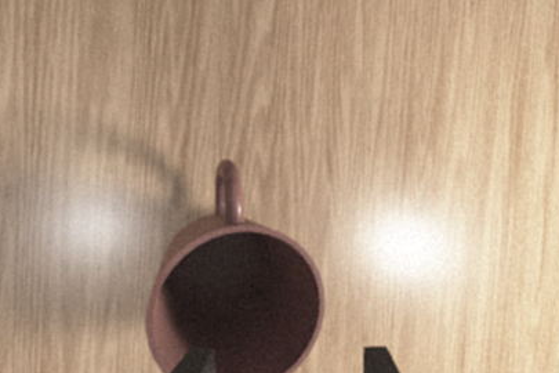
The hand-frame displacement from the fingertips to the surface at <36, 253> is 17.7 cm to the left, 0.2 cm up and 11.6 cm forward.
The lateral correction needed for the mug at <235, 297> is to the left.
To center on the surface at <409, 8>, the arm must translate right.
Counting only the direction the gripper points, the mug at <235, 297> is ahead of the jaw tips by 15.3 cm.
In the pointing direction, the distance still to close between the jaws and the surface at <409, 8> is 24.8 cm.
